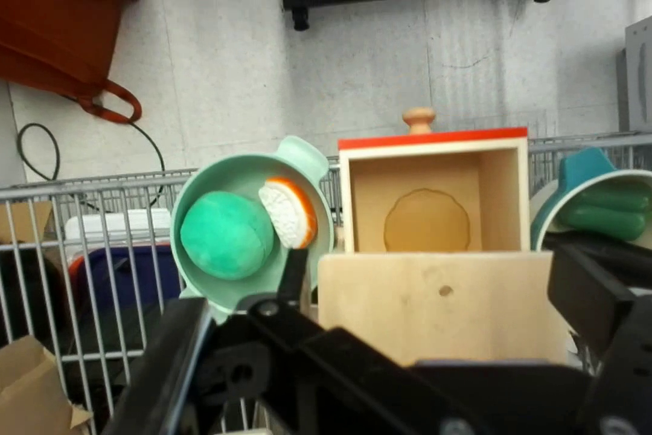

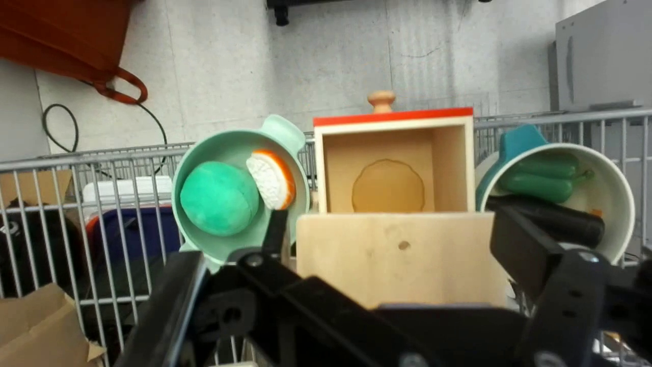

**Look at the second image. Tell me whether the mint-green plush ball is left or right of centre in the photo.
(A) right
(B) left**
B

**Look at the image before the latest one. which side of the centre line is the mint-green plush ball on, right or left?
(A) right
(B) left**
B

